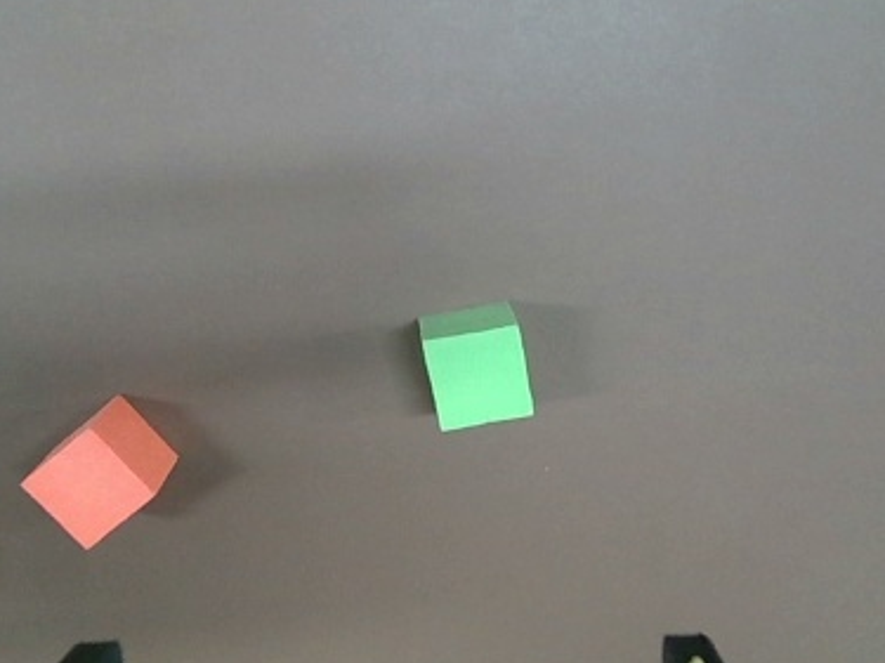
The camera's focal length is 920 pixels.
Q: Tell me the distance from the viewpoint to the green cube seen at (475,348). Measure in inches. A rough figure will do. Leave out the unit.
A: 22
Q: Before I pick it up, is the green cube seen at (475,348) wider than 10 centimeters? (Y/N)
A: N.
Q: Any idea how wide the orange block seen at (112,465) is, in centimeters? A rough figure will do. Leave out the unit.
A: 8
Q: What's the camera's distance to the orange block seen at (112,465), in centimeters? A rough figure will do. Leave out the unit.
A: 56
